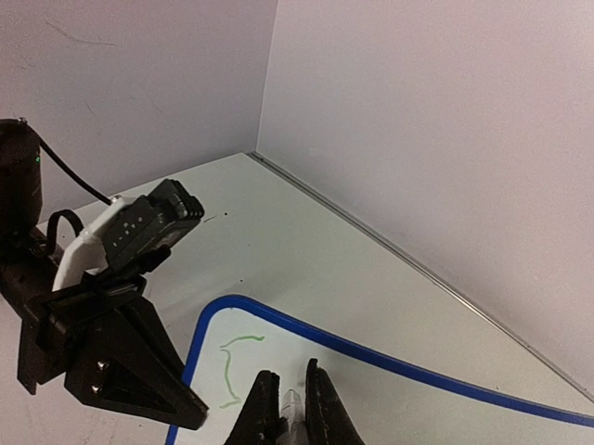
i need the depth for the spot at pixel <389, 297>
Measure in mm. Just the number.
434

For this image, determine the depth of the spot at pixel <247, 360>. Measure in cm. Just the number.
14.8

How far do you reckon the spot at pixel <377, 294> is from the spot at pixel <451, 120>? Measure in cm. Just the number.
27.0

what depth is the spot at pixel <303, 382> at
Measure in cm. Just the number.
14.1

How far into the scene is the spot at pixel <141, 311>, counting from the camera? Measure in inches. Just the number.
6.9

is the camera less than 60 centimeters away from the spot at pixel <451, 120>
yes

